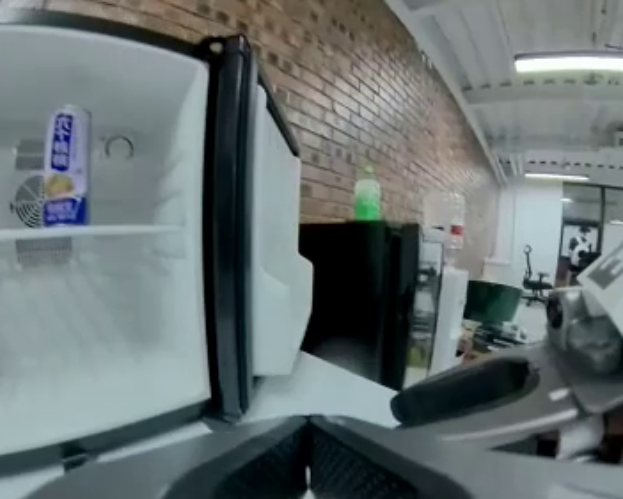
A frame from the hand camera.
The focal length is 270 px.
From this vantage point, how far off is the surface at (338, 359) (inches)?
31.1 inches

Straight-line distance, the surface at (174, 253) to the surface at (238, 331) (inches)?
5.4 inches

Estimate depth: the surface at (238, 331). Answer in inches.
11.5 inches

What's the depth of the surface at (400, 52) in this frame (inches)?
58.1 inches

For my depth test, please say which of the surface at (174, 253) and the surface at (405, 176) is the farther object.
The surface at (405, 176)

